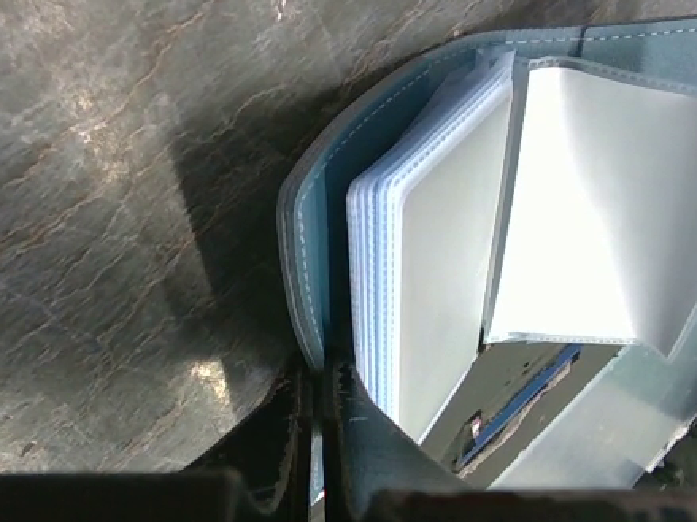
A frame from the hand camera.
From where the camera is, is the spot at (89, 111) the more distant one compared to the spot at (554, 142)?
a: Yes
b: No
b
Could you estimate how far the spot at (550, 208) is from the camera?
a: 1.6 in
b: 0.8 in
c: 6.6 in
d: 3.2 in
c
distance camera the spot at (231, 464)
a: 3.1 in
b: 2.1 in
a
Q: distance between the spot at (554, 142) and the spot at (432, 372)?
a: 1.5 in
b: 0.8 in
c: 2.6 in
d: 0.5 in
c
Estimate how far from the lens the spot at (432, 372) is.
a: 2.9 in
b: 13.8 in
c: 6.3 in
c
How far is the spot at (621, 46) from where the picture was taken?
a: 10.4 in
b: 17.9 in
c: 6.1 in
c
